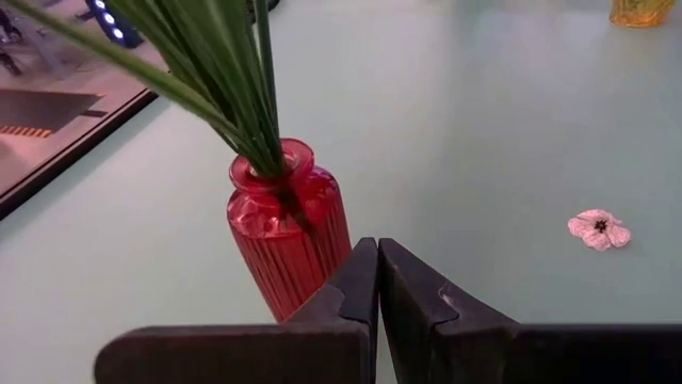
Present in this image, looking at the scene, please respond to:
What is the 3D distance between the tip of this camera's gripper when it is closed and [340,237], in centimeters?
4.1

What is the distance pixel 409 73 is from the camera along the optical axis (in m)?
0.454

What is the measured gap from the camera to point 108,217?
1.091 ft

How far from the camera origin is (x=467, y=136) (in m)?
0.352

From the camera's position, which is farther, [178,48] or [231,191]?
[231,191]

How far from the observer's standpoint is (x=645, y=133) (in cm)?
32.4

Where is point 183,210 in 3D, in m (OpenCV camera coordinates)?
(-0.152, 0.015, 0.326)

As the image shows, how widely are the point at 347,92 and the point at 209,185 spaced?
0.208 meters

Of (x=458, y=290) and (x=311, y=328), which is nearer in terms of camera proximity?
(x=311, y=328)

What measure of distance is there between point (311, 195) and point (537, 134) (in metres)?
0.299

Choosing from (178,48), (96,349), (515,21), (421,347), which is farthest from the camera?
(515,21)

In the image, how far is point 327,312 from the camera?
2.44 inches

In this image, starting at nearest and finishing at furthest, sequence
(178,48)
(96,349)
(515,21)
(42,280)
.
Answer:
(178,48), (96,349), (42,280), (515,21)

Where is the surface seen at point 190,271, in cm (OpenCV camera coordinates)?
(-12.4, 6.1, 27.7)

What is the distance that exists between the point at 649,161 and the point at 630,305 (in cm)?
15.4

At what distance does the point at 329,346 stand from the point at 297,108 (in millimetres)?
416

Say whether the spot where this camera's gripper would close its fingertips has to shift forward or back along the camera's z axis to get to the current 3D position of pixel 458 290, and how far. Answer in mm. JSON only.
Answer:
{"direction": "back", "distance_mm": 39}

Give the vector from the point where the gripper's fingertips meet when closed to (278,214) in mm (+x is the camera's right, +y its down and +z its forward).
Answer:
(-35, -12, 19)

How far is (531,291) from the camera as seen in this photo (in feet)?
0.760

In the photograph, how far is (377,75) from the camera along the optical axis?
46.0cm

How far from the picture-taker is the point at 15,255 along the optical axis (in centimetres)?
31.0

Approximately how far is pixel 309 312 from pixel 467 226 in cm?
23.7

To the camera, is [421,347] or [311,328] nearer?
[311,328]

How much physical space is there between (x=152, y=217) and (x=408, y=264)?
0.311 meters

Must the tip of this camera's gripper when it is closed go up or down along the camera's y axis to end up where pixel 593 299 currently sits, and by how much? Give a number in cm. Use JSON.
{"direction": "down", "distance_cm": 4.9}

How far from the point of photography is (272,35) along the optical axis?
59.2 cm

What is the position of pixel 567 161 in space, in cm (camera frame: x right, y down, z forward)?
(20.3, -3.1, 31.1)
